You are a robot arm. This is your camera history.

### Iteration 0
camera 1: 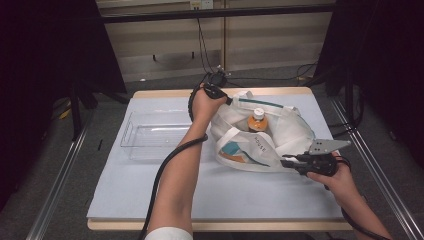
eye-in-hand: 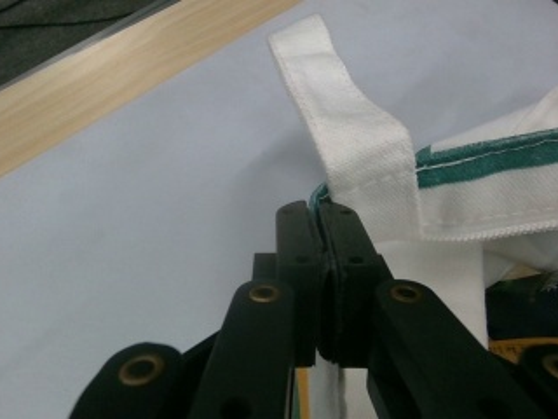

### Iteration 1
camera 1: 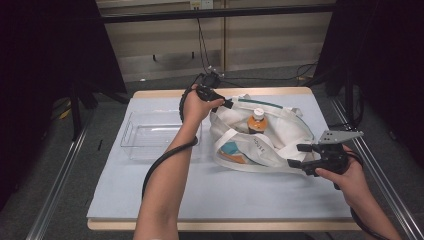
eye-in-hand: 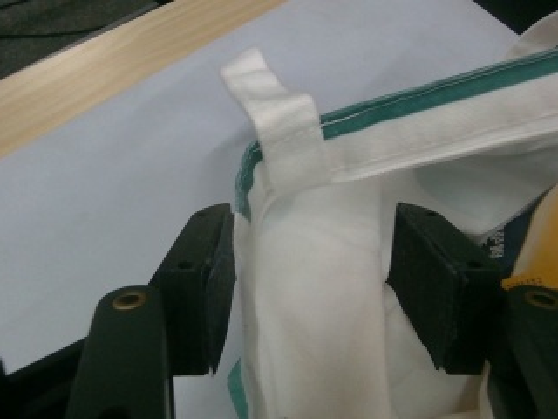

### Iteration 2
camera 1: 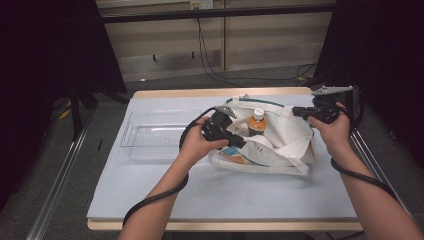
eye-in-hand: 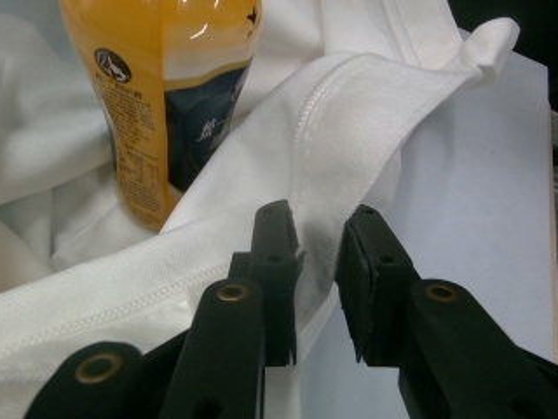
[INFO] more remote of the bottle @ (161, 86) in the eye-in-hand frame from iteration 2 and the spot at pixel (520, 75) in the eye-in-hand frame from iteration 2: the spot at pixel (520, 75) in the eye-in-hand frame from iteration 2
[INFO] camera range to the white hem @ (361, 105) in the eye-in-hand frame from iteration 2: 10.0cm
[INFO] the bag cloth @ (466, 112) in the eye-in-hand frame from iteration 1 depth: 14.6cm
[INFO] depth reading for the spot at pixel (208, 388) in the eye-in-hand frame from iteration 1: 19.7cm
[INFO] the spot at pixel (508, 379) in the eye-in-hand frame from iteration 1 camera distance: 6.8cm
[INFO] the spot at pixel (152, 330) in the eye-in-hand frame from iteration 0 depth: 19.2cm
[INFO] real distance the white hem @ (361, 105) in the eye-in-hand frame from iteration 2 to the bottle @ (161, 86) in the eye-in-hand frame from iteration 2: 5.8cm
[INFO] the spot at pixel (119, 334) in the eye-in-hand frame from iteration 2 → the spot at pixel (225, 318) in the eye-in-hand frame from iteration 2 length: 4.9cm
